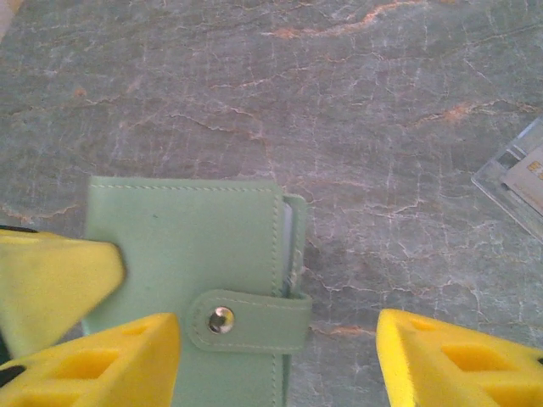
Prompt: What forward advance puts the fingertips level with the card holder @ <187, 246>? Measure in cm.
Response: About 3 cm, forward only.

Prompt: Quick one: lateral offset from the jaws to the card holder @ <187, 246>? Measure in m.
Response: Probably 0.03 m left.

